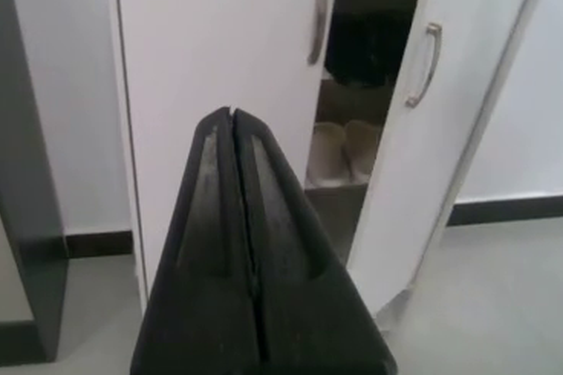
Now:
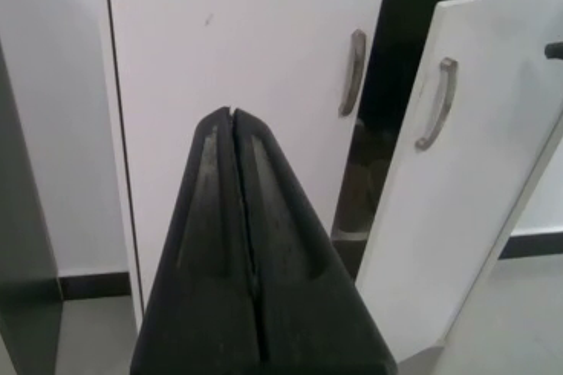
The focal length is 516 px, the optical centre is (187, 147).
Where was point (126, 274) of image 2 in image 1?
[129, 233]
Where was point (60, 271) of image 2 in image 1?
[66, 230]
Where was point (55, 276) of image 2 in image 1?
[62, 234]
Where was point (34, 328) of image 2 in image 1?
[45, 273]
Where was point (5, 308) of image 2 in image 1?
[22, 246]
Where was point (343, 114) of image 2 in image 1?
[311, 62]
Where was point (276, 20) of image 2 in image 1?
out of view
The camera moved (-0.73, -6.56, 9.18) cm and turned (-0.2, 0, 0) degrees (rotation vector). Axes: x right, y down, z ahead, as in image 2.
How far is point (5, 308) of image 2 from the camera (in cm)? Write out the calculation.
In image 1: (22, 246)
Lens distortion: small
With the camera's turn undone = (22, 246) rotated by (0.2, 0, 0) degrees = (22, 244)
Parallax in y = 244 − 308 = -64 px
Pixels from centre = 244 − 147 = 97 px
Depth = (focal length × move down − pixels from centre × move ahead) ÷ parallax = (516 × (-6.56) − 97 × 9.18) ÷ (-64) = (-3384.96 − 890.46) ÷ (-64) = -4275.42 ÷ (-64) = 66.8 cm
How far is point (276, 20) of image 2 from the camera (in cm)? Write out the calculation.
In image 1: out of view, so can't triangulate
Depth ≈ 43.9 cm
